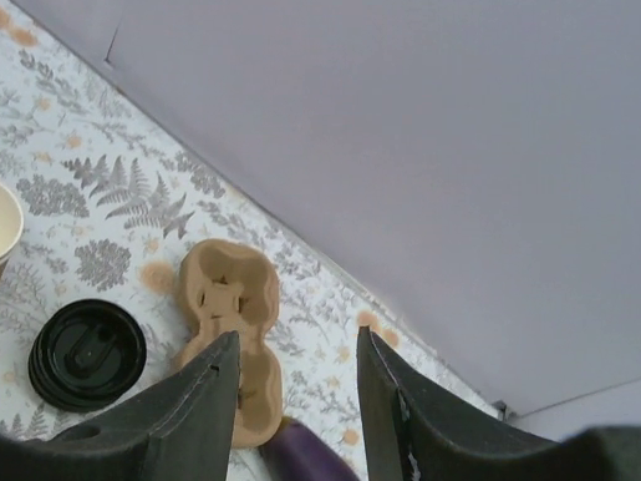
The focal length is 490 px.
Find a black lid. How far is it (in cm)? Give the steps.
Position in the image: (87, 355)
Edge pixels: (45, 398), (128, 315)
Apparent size = sqrt((128 - 45)^2 + (398 - 315)^2) = 117 px
Physical size: about 9.6 cm
Distance from the camera = focal length * physical size / apparent size = 490 * 9.6 / 117 = 40.2 cm
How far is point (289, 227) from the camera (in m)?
0.690
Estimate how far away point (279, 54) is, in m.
0.547
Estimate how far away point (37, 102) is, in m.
0.567
